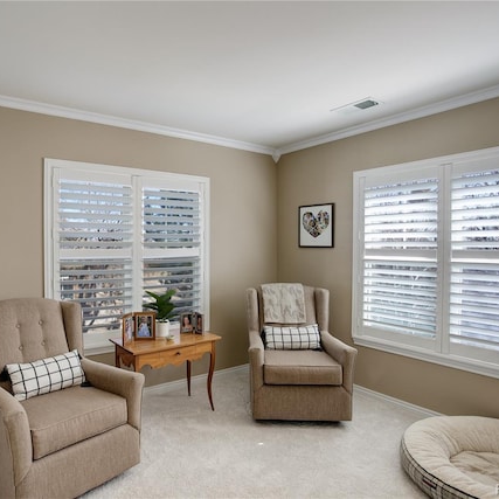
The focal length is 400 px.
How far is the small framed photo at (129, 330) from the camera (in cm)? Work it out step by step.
Edge pixels: (128, 313), (128, 343)
Actual size ≈ 24.8 cm
Size in pixels = 343 - 313 = 30 px
Depth = focal length · actual size / size in pixels = 400 · 24.8 / 30 = 330.7 cm
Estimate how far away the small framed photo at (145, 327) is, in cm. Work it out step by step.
Edge pixels: (143, 311), (143, 340)
Actual size ≈ 24.1 cm
Size in pixels = 340 - 311 = 29 px
Depth = focal length · actual size / size in pixels = 400 · 24.1 / 29 = 332.4 cm
